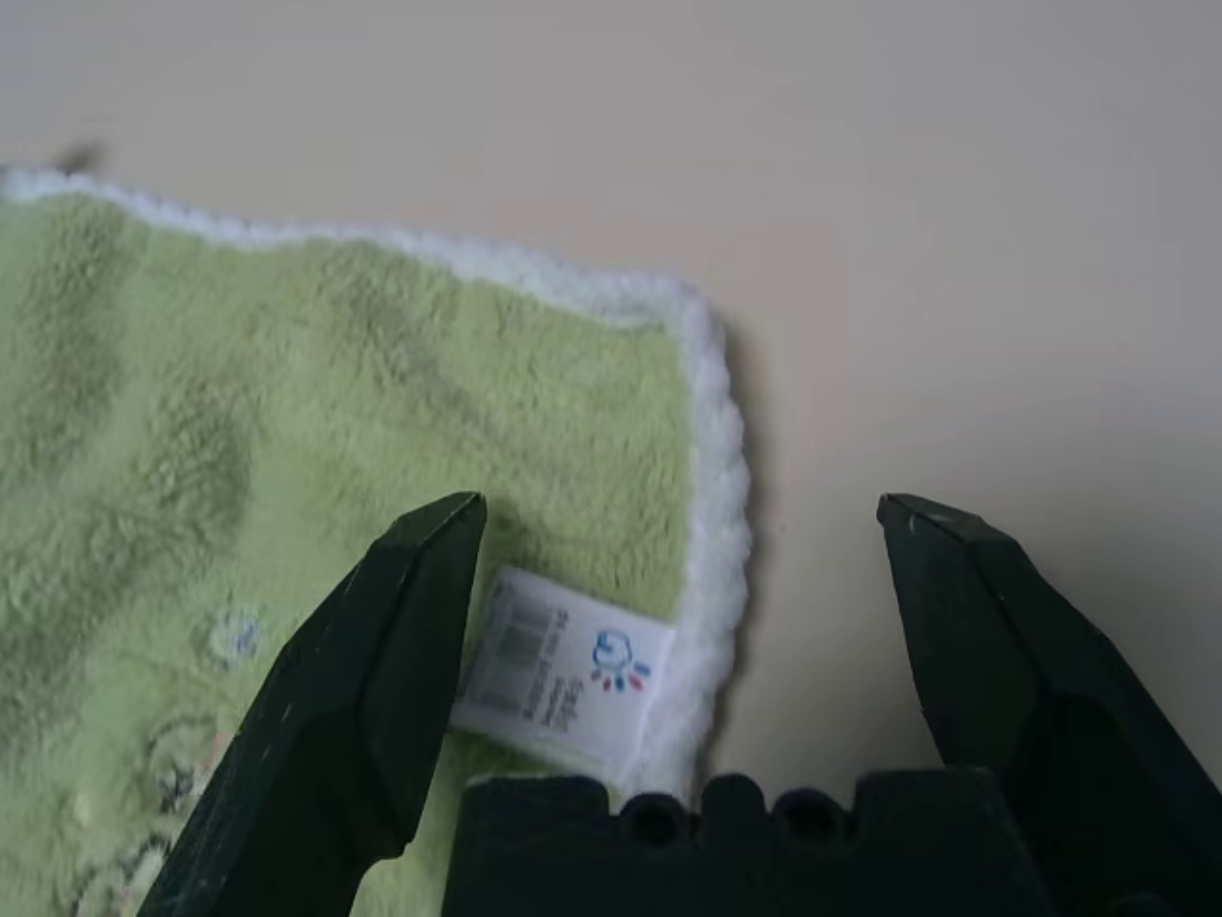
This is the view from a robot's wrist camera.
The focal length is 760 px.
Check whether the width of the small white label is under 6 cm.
Yes.
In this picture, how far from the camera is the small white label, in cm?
About 13.1 cm.
